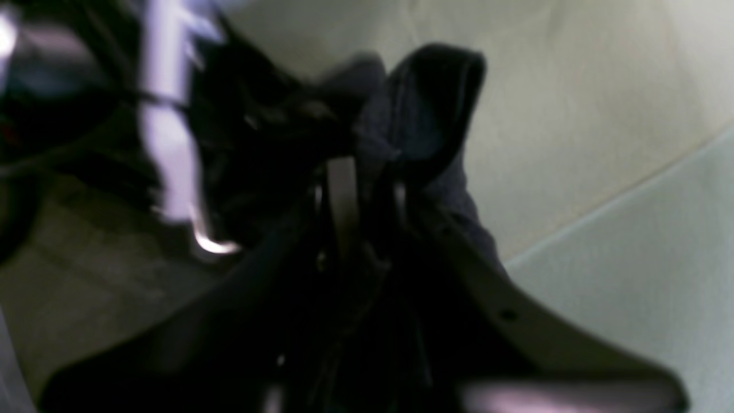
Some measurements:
### Give me the depth of the surface at (x=711, y=85).
243mm

### Say how far the surface at (x=419, y=23) is from the surface at (x=637, y=123).
187mm

### Estimate how far from the lens the surface at (x=688, y=229) is.
225mm

### If you stretched a string from the surface at (x=688, y=229) straight to the surface at (x=694, y=193), how long would it be?
28mm

